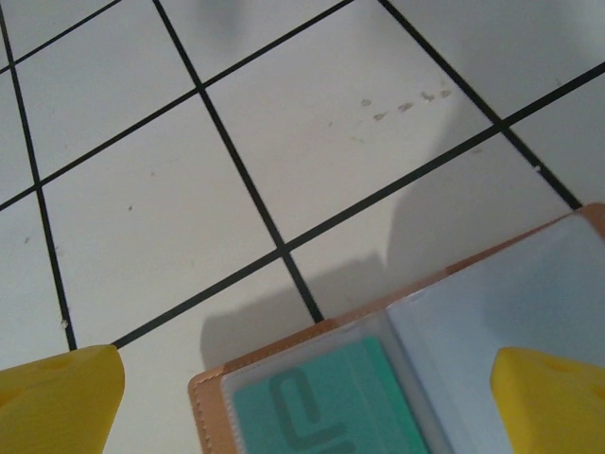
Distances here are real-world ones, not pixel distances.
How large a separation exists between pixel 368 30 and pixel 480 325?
5.56 inches

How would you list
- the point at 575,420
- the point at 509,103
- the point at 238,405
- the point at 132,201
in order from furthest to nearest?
1. the point at 132,201
2. the point at 509,103
3. the point at 238,405
4. the point at 575,420

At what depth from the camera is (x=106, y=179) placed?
0.185 meters

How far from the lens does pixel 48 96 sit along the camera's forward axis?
21.6 cm

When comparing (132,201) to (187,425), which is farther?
(132,201)

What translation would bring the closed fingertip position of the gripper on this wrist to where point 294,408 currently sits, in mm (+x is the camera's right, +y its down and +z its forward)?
(-3, 25, 29)

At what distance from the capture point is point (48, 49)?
0.756 ft

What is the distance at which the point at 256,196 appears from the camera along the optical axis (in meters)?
0.162

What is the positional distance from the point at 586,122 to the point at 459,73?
0.051 metres

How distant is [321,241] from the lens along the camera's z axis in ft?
0.486

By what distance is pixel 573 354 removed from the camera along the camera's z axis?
111mm

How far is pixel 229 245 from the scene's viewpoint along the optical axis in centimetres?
15.7

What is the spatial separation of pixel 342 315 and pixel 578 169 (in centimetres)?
10.1

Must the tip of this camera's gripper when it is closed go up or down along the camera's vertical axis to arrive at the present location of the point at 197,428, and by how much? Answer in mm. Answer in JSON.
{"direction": "down", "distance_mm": 39}

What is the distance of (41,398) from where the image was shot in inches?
2.62

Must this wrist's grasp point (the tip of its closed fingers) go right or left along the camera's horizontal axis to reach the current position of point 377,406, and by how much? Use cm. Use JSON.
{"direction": "right", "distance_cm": 2.3}

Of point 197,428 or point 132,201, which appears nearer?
point 197,428

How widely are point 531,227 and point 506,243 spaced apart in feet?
0.035

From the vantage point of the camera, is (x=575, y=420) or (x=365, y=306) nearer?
(x=575, y=420)

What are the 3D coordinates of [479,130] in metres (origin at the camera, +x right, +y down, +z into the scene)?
(0.071, -0.039, 0.148)

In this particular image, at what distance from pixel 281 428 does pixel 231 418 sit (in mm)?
20

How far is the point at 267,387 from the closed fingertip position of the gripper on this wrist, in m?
0.040

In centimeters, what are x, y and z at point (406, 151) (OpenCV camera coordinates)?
(4.3, -3.2, 15.2)

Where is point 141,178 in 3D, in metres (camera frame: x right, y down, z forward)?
(-0.077, -0.025, 0.180)

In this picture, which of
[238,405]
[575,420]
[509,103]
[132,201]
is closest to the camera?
[575,420]

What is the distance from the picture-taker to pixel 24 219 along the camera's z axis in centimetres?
18.9

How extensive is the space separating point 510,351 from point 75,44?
27.2 cm
